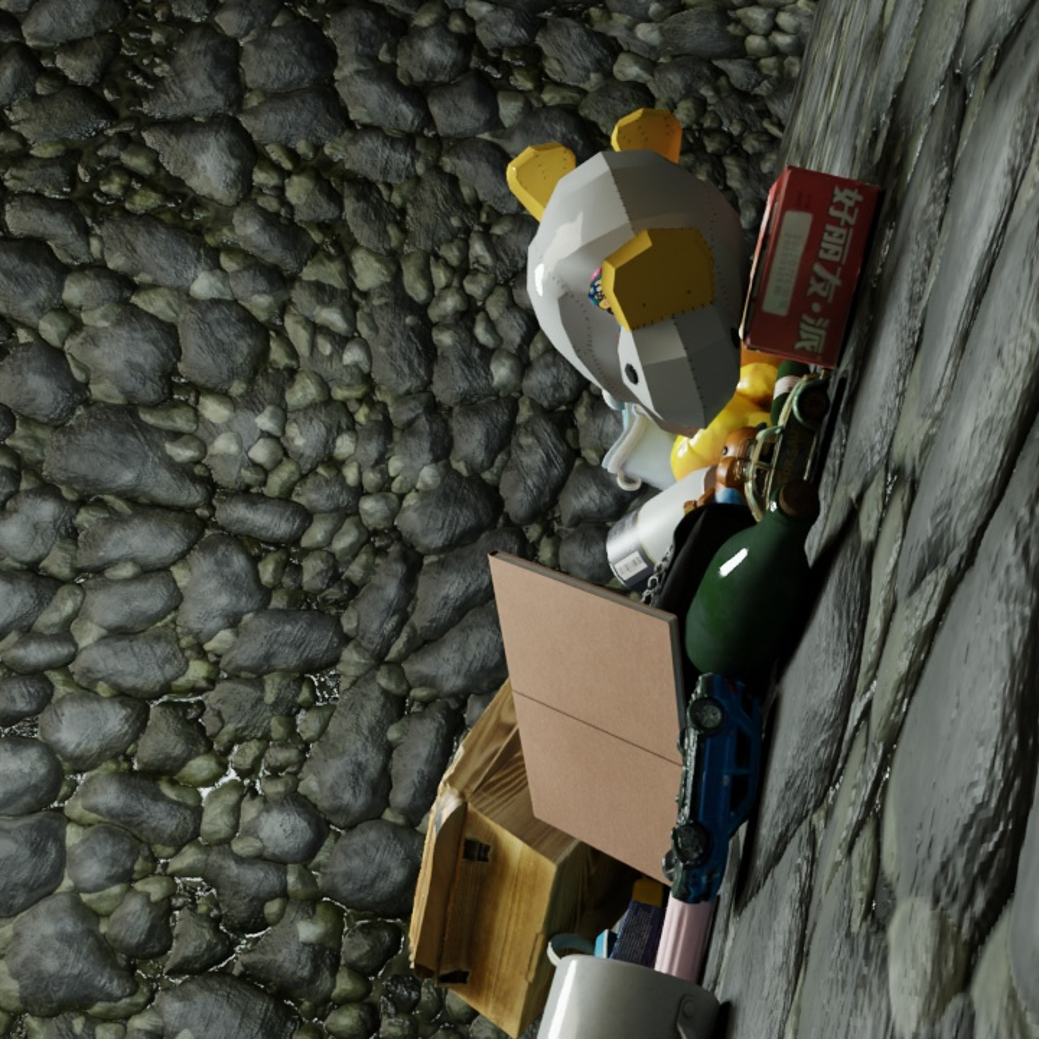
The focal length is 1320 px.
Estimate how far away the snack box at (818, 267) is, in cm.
89.7
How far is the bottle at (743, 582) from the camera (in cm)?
66.6
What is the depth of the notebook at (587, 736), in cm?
81.7
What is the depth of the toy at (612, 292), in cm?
81.8
